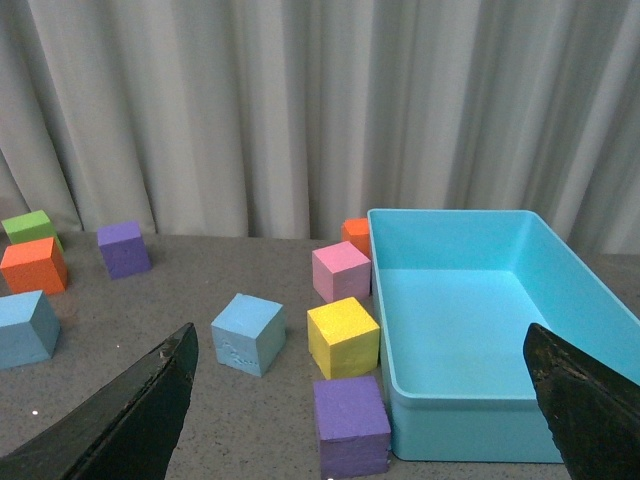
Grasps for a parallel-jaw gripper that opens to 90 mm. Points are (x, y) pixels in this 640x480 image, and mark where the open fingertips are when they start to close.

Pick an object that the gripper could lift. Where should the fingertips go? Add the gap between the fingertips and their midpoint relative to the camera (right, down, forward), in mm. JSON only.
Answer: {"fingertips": [[95, 256], [150, 242]], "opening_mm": 81, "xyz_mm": [-310, 7, 624]}

